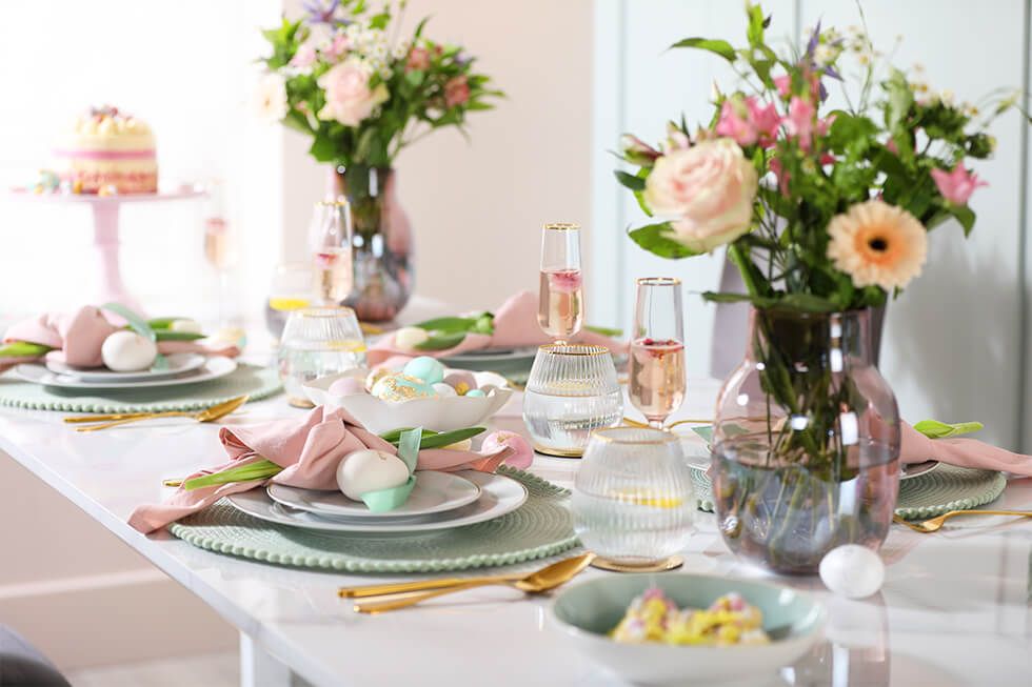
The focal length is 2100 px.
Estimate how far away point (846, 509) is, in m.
1.750
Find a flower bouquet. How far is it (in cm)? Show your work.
Location: (810, 266)
Opposite edges: (793, 569), (818, 26)
Span in pixels = √((818 - 793)² + (569 - 26)²) = 544 px
True span ≈ 45.0 cm
Distance from the camera = focal length × true span / span in pixels = 2100 × 45.0 / 544 = 173.7 cm
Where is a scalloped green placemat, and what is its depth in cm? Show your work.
Location: (393, 551)
Opposite edges: (172, 532), (573, 532)
Span in pixels = 573 - 172 = 401 px
True span ≈ 35.3 cm
Distance from the camera = focal length × true span / span in pixels = 2100 × 35.3 / 401 = 184.9 cm
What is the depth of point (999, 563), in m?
1.827
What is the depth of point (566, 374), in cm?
217.2
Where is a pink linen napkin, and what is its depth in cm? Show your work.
Location: (299, 460)
Opposite edges: (135, 510), (508, 447)
Span in pixels = √((508 - 135)² + (510 - 447)²) = 378 px
True span ≈ 34.7 cm
Distance from the camera = focal length × true span / span in pixels = 2100 × 34.7 / 378 = 192.8 cm
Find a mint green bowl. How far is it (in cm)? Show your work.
Location: (687, 662)
Opposite edges: (554, 622), (819, 637)
Span in pixels = √((819 - 554)² + (637 - 622)²) = 265 px
True span ≈ 19.7 cm
Distance from the camera = focal length × true span / span in pixels = 2100 × 19.7 / 265 = 156.1 cm
